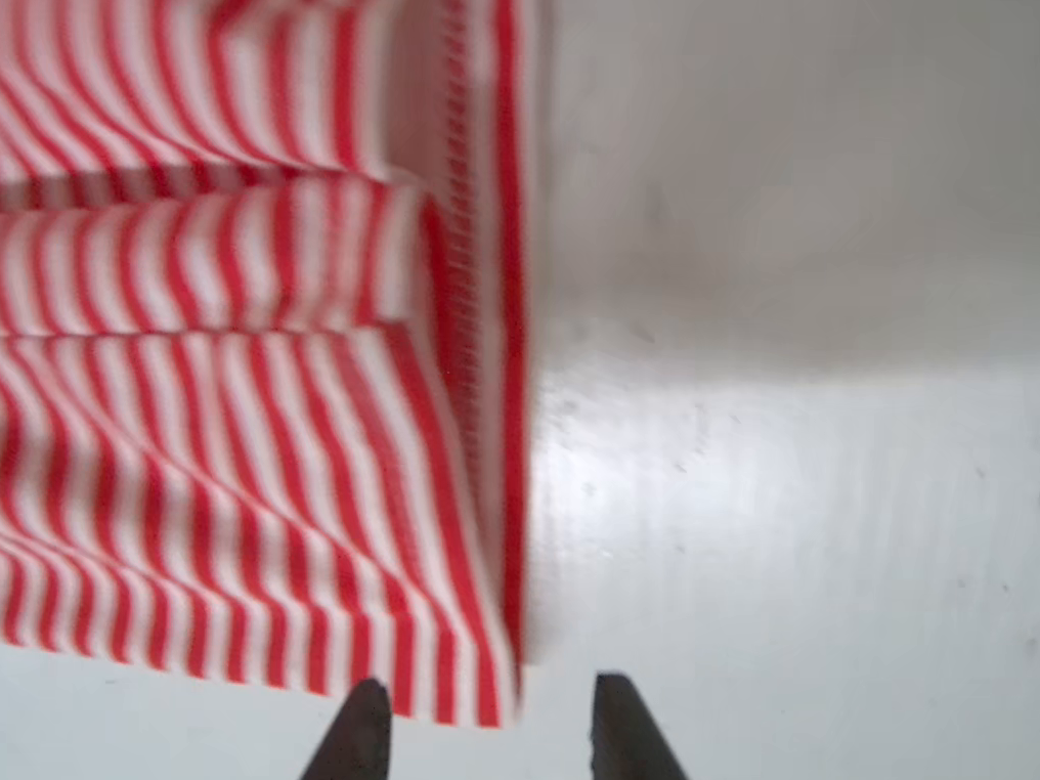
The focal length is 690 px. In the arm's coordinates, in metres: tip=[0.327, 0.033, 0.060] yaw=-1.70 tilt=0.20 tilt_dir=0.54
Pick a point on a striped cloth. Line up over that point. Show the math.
Striped cloth: at (11, 57)
Where the gripper would land: (508, 518)
Offset right in the picture ≈ -0.084 m
Offset up in the picture ≈ 0.082 m
Picture right, in the arm's axes = (cos(yaw), sin(yaw)) = (cos(-1.70), sin(-1.70)) = (-0.129, -0.992)
Picture up, in the arm's axes = (-sin(yaw), cos(yaw)) = (0.992, -0.129)
Move = offset right × picture right + offset up × picture up = -0.084 × (-0.129, -0.992) + 0.082 × (0.992, -0.129) = (0.092, 0.073) m
Goal = tip + move = (0.327, 0.033) + (0.092, 0.073) = (0.419, 0.106) m
Distance to move = √(0.092² + 0.073²) = 0.117 m
Already lined up (within 0.02 m)? 0.117 ≥ 0.02, so no
